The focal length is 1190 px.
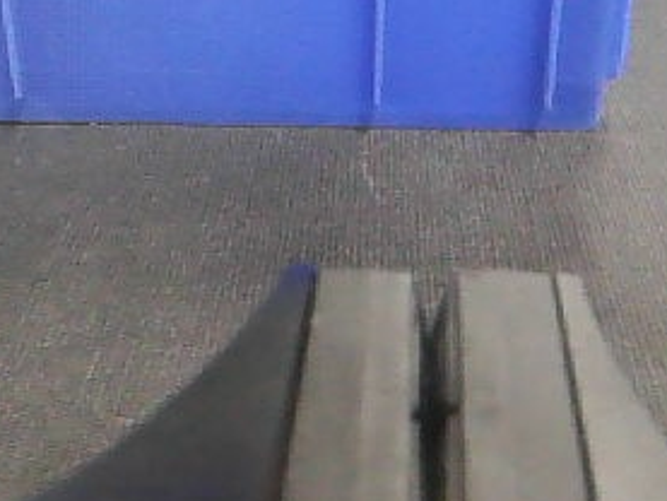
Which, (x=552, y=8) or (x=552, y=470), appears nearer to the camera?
(x=552, y=470)

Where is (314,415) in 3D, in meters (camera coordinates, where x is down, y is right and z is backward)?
(0.012, -0.001, -0.094)

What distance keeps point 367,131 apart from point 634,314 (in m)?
0.146

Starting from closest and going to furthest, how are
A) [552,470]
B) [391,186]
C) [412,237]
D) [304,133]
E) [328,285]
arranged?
[552,470] → [328,285] → [412,237] → [391,186] → [304,133]

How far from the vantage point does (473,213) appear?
1.366 ft

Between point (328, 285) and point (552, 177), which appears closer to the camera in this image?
point (328, 285)

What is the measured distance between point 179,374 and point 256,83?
15.5 centimetres

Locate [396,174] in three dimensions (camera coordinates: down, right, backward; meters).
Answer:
(-0.028, 0.023, -0.438)

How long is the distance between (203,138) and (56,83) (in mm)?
59

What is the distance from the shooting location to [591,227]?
1.344 feet

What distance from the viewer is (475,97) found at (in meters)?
0.461

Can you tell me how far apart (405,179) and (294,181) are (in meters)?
0.040

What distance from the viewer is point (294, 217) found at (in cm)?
41.1

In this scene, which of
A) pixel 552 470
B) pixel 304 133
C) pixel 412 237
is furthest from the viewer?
pixel 304 133

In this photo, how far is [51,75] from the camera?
0.455 m

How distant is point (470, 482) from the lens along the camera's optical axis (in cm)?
9.2

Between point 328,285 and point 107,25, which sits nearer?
point 328,285

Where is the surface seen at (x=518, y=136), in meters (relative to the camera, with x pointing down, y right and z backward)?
(-0.045, 0.073, -0.468)

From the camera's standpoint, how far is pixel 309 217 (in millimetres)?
411

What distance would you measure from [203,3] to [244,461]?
369mm

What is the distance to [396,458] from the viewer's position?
0.088 meters

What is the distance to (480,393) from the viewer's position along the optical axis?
0.311 ft

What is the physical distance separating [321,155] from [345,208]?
3.9 centimetres
